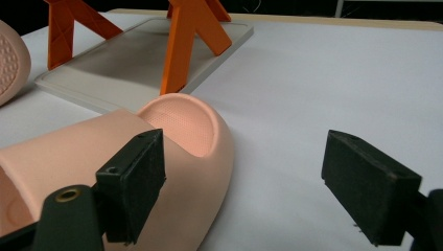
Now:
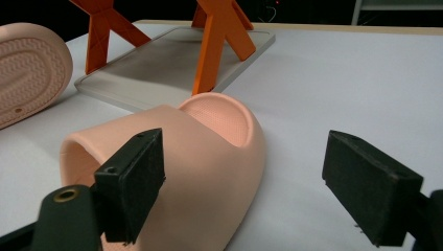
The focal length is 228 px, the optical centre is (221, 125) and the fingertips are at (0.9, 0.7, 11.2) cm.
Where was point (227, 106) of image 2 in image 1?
[193, 108]
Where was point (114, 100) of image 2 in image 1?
[77, 100]
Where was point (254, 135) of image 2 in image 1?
[220, 141]
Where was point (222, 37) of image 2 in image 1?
[191, 30]
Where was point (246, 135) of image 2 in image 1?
[211, 142]
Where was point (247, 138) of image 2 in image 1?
[211, 146]
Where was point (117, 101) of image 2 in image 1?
[81, 101]
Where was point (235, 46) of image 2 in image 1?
[208, 40]
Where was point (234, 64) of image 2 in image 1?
[208, 59]
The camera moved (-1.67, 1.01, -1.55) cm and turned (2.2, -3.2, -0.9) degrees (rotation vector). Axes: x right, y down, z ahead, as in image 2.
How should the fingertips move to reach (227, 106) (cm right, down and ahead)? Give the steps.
Same point in image 1: (193, 108)
Lens distortion: small
Corrected for the turn = (193, 108) rotated by (-2.2, 3.2, 0.9) degrees = (206, 117)
Disparity in x = 206 - 227 = -21 px
Pixels from centre = 206 - 221 = -15 px
Depth = (focal length * move right - pixels from centre * move ahead) / disparity = (228 * (-1.67) - (-15) * (-1.55)) / (-21) = (-380.76 - 23.25) / (-21) = -404.01 / (-21) = 19.2 cm
Right of the camera = (x - centre x) * depth / focal length = (227 - 221) * 19.2 / 228 = 0.5 cm
Down from the camera = (y - centre y) * depth / focal length = (106 - 125) * 19.2 / 228 = -1.6 cm
Offset = (right, down, depth) - fingertips = (0.5, -1.6, 19.2) - (0.9, 0.7, 11.2) = (-0.4, -2.3, 8.0) cm
Between the fingers? no
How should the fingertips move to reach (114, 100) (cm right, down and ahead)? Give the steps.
Same point in image 1: (77, 100)
Lens distortion: small
Corrected for the turn = (77, 100) rotated by (-2.2, 3.2, 0.9) degrees = (95, 107)
Disparity in x = 95 - 114 = -19 px
Pixels from centre = 95 - 221 = -126 px
Depth = (focal length * move right - pixels from centre * move ahead) / disparity = (228 * (-1.67) - (-126) * (-1.55)) / (-19) = (-380.76 - 195.3) / (-19) = -576.06 / (-19) = 30.3 cm
Right of the camera = (x - centre x) * depth / focal length = (114 - 221) * 30.3 / 228 = -14.2 cm
Down from the camera = (y - centre y) * depth / focal length = (100 - 125) * 30.3 / 228 = -3.3 cm
Offset = (right, down, depth) - fingertips = (-14.2, -3.3, 30.3) - (0.9, 0.7, 11.2) = (-15.1, -4.0, 19.1) cm
Between the fingers? no
